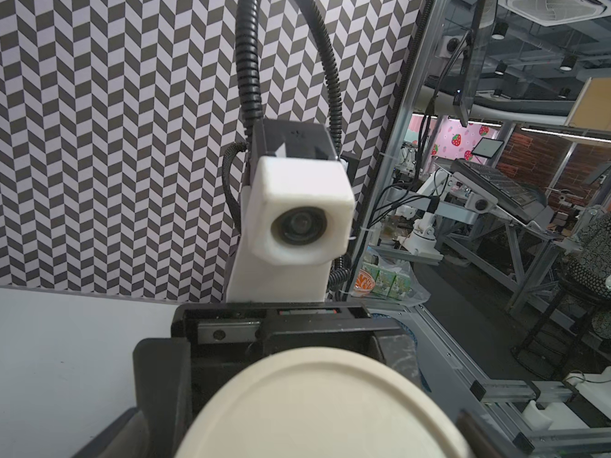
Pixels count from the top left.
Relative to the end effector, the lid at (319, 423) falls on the right.
